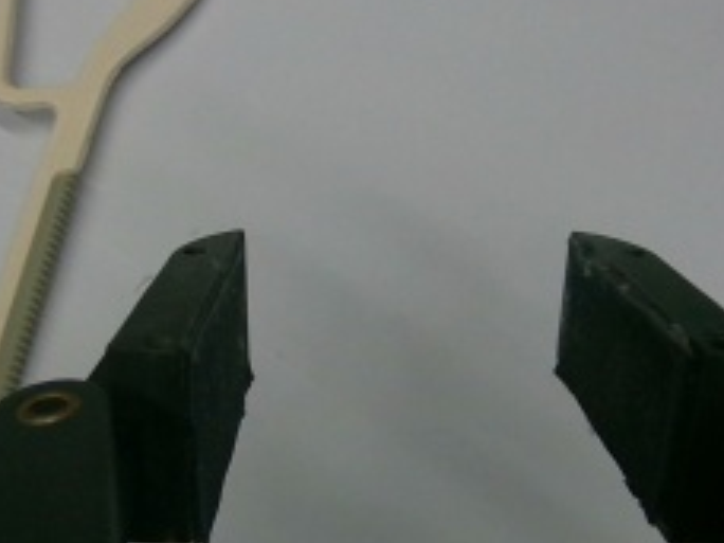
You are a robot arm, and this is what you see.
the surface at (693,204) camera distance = 20cm.
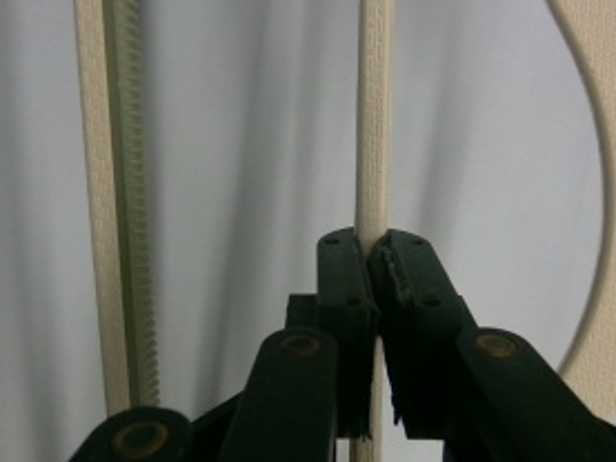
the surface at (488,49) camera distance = 21cm.
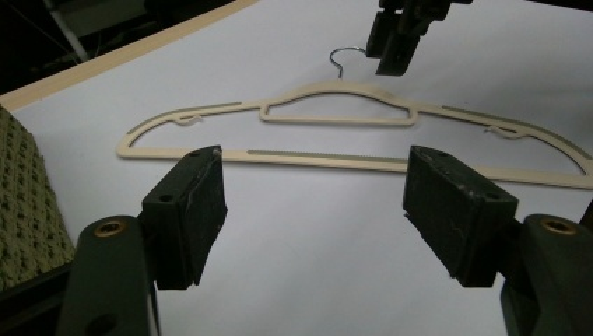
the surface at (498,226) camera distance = 7cm.
